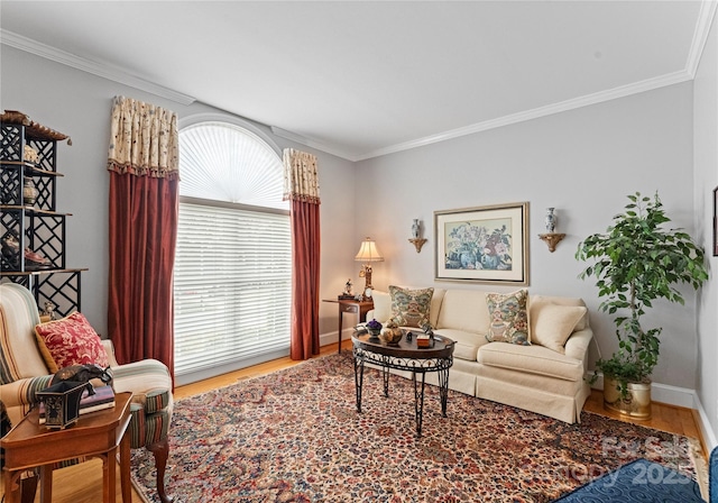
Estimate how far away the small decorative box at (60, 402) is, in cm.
142.5
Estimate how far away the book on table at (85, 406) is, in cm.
158.7
